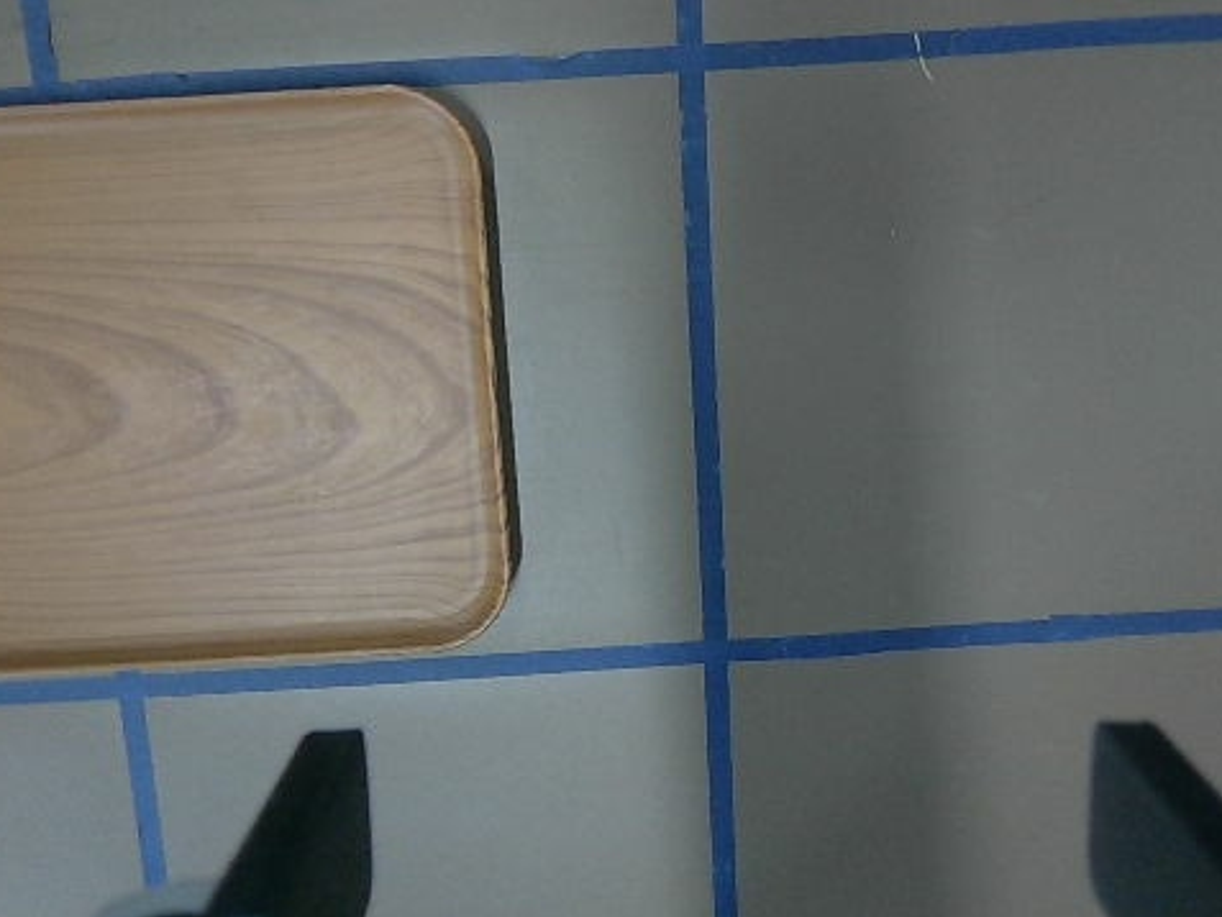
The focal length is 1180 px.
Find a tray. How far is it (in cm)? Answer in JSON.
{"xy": [139, 377], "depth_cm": 46.2}
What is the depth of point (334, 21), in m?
0.441
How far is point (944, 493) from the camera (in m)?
0.478
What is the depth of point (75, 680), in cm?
48.6
